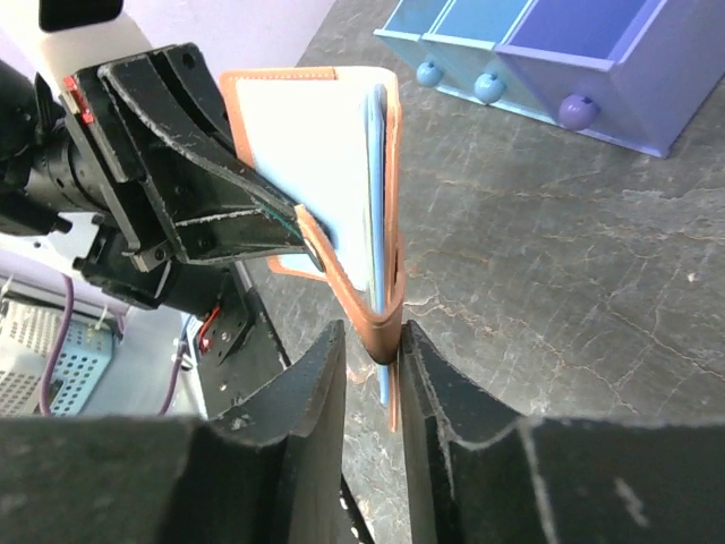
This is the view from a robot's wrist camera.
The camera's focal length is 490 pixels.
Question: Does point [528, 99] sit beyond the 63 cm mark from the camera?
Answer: No

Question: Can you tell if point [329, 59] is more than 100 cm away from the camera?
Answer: No

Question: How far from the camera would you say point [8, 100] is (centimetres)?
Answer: 25.1 cm

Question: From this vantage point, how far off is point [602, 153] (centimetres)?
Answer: 27.3 cm

